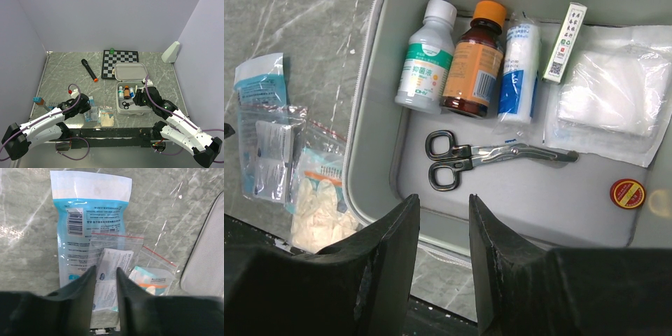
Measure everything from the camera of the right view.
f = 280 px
Q: How far does the arm still need to advance before the fingertips are even with the tray seen at (539, 203) in centimetres? Digits only.
A: 5.8
Q: Which way should I jog the tool to line it up with the tray seen at (539, 203), left or right?
A: right
